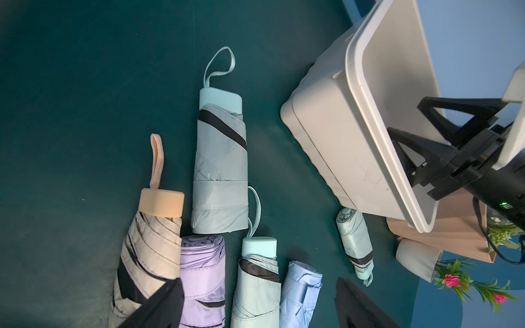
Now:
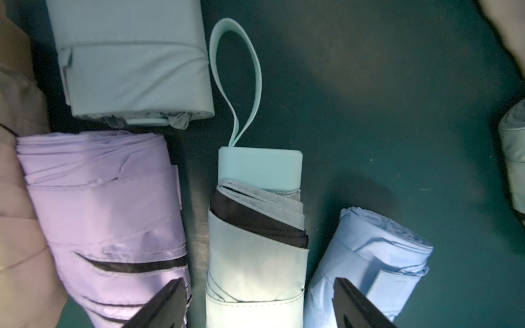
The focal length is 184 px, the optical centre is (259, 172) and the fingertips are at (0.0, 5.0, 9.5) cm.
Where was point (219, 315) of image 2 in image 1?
[245, 326]
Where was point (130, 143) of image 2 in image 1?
[220, 244]
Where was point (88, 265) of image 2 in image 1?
[201, 305]
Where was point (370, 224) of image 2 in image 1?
[302, 267]
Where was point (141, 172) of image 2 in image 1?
[222, 256]
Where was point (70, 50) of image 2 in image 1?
[209, 211]
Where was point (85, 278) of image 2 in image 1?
[197, 314]
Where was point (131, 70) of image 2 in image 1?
[226, 216]
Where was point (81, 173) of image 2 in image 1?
[212, 261]
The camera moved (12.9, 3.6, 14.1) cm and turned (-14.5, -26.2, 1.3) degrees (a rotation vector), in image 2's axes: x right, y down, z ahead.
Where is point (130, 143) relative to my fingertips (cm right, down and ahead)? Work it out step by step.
In image 1: (220, 244)
Lens distortion: small
Without the rotation = (220, 244) rotated by (14.5, 26.2, -1.3) degrees = (307, 194)
Parallax in x = 307 - 130 = 177 px
Pixels from centre = 307 - 259 = 48 px
Depth = (focal length * move right - pixels from centre * move ahead) / parallax = (184 * 12.9 - 48 * 14.1) / 177 = (2373.6 - 676.8) / 177 = 1696.8 / 177 = 9.6 cm
Right of the camera = (x - centre x) * depth / focal length = (130 - 259) * 9.6 / 184 = -6.7 cm
Down from the camera = (y - centre y) * depth / focal length = (143 - 172) * 9.6 / 184 = -1.5 cm
Offset = (right, down, depth) - fingertips = (-6.7, -1.5, 9.6) - (0.0, 5.0, 9.5) = (-6.7, -6.5, 0.1) cm
Between the fingers? no
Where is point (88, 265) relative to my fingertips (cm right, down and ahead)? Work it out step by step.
In image 1: (201, 305)
Lens distortion: small
Without the rotation = (201, 305) rotated by (14.5, 26.2, -1.3) degrees = (291, 241)
Parallax in x = 291 - 88 = 203 px
Pixels from centre = 291 - 259 = 32 px
Depth = (focal length * move right - pixels from centre * move ahead) / parallax = (184 * 12.9 - 32 * 14.1) / 203 = (2373.6 - 451.2) / 203 = 1922.4 / 203 = 9.5 cm
Right of the camera ~ -8.9 cm
Down from the camera ~ 4.5 cm
Offset = (right, down, depth) - fingertips = (-8.9, 4.5, 9.5) - (0.0, 5.0, 9.5) = (-8.9, -0.5, 0.0) cm
Between the fingers? no
